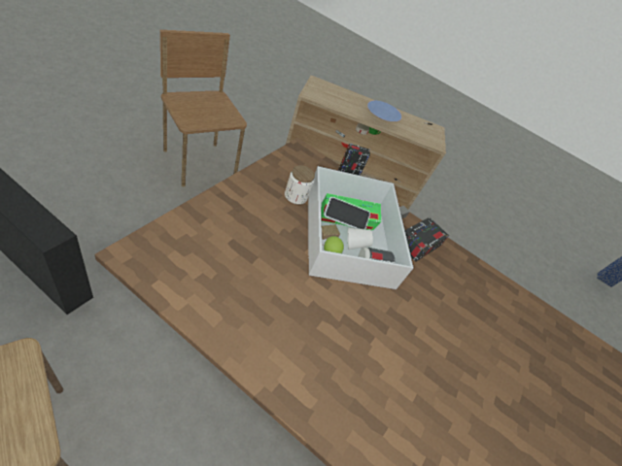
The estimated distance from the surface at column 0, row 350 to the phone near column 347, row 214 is 1.22 m.
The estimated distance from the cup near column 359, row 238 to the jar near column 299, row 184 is 0.28 m.
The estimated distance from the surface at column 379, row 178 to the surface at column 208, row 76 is 1.31 m.
